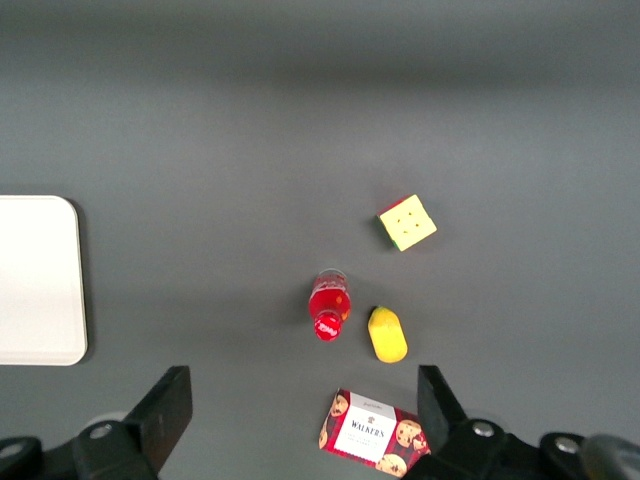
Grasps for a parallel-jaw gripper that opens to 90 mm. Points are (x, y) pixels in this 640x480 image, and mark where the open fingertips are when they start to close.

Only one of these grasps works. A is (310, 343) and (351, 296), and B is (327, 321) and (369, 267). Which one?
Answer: A

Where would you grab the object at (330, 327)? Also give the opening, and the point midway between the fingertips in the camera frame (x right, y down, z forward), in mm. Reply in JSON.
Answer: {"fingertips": [[307, 317], [352, 320]], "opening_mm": 50, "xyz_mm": [6, 87, 429]}

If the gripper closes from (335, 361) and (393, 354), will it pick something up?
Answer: No

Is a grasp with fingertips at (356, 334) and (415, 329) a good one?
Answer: Yes

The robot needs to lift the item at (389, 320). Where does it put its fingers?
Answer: [[364, 337], [406, 326]]

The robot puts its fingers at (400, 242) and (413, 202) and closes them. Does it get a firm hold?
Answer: No

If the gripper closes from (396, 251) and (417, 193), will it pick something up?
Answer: Yes

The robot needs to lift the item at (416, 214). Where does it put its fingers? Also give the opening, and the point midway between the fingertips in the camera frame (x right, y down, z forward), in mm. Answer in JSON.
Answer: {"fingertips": [[380, 236], [427, 207]], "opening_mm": 78, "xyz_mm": [111, -26, 544]}

